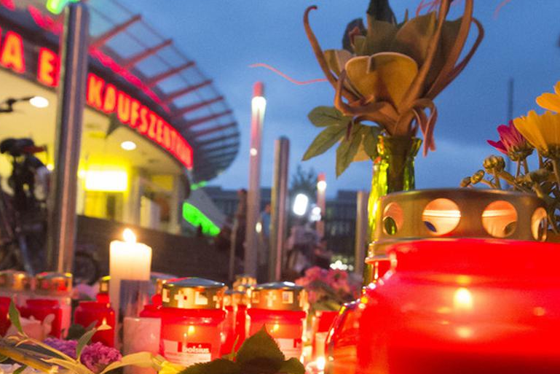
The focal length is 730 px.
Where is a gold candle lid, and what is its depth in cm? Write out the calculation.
Position in the image: (457, 217)
Edge pixels: (378, 221), (545, 213)
Span in pixels = sqrt((545 - 378)^2 + (221 - 213)^2) = 167 px
Actual span: about 6.8 cm
Depth = focal length * actual span / span in pixels = 730 * 6.8 / 167 = 29.7 cm
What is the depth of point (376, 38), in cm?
54.7
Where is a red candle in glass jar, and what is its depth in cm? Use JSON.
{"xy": [476, 370], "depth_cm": 26.4}
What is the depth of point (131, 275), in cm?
63.0
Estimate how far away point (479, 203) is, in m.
0.29
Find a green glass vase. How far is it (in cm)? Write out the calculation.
Position in the image: (389, 177)
Edge pixels: (364, 282), (403, 135)
Span in pixels = sqrt((403 - 364)^2 + (282 - 135)^2) = 152 px
Actual span: about 11.6 cm
Depth = focal length * actual span / span in pixels = 730 * 11.6 / 152 = 55.7 cm
